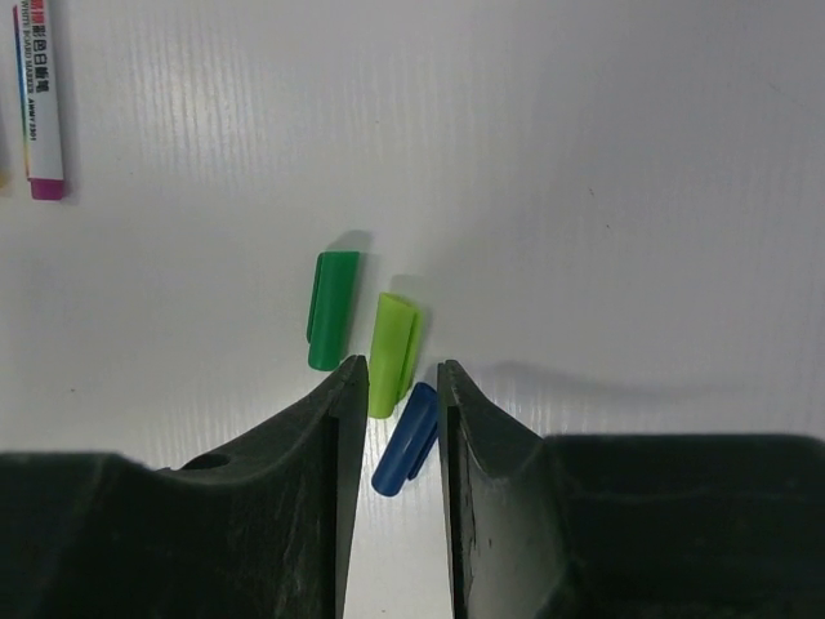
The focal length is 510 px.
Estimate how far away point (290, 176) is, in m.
0.168
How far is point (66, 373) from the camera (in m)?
0.200
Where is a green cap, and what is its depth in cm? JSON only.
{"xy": [337, 270], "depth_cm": 16.2}
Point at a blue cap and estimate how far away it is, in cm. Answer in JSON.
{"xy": [417, 432], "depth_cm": 17.0}
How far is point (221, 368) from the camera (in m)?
0.187
